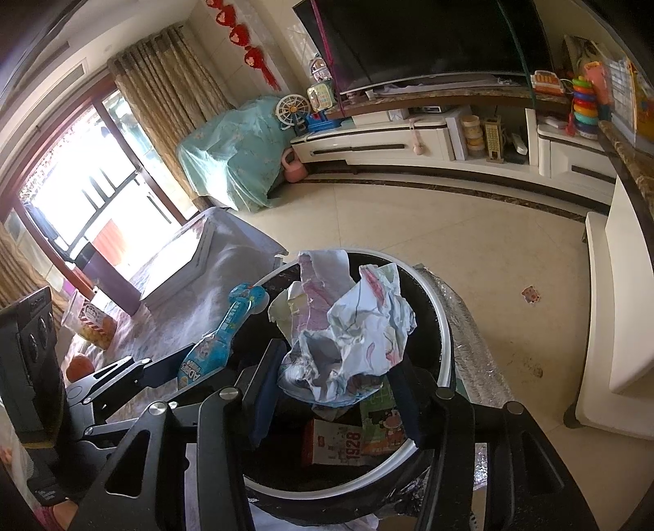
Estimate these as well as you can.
the point at (228, 241) observed depth - 393 mm.
depth reading for the point at (180, 207) - 2036 mm.
depth to the point at (543, 358) - 412 mm.
the point at (490, 384) depth estimate - 311 mm.
